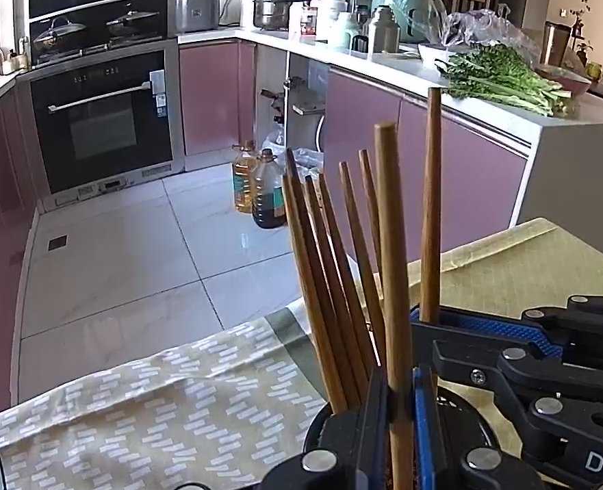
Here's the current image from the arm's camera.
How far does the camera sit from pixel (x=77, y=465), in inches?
Approx. 9.5 in.
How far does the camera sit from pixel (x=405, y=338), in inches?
Approx. 4.0 in.
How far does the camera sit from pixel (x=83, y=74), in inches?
Approx. 71.7 in.
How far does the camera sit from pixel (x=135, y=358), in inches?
Approx. 49.7 in.
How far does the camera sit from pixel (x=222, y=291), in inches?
Approx. 59.9 in.
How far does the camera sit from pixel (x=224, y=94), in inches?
Approx. 88.0 in.
